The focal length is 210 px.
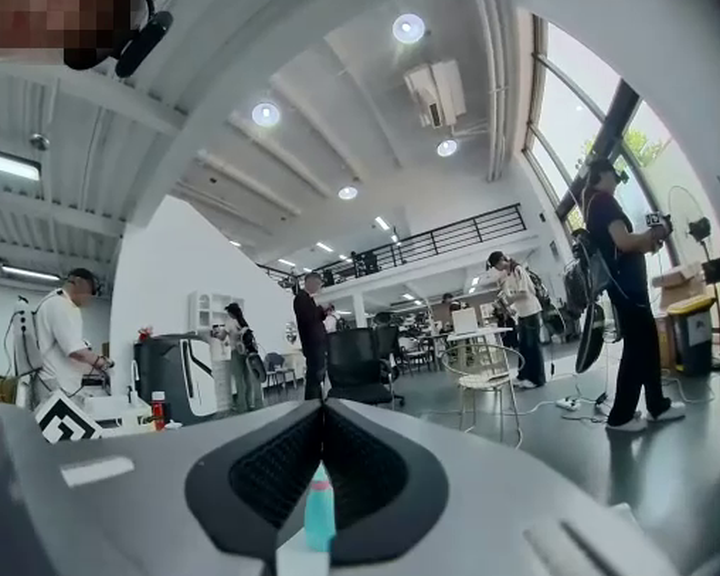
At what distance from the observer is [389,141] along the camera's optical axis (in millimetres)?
5022

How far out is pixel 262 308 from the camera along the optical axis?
4.059m

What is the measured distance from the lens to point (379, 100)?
3.932 metres

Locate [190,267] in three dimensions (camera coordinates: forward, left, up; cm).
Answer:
(271.0, 261.0, 34.4)

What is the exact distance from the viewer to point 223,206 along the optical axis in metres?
5.602

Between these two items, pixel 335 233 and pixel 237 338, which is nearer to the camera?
pixel 237 338

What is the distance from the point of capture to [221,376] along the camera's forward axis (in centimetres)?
248.7

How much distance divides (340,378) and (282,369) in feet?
8.278

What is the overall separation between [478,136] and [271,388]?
7.857 m

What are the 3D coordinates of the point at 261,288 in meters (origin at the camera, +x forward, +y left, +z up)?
(4.164, 2.044, -0.006)

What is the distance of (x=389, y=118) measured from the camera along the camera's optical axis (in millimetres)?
4444

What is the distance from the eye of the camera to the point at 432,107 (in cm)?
320.0

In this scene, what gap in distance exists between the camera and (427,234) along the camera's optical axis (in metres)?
5.819

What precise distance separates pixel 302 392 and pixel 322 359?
72.98 inches

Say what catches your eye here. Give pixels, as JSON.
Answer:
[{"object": "teal bottle", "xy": [318, 507]}]

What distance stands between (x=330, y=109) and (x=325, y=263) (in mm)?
6411

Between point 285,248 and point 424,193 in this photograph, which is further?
point 285,248

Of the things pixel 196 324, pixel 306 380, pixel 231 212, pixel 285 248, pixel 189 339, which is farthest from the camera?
pixel 285 248
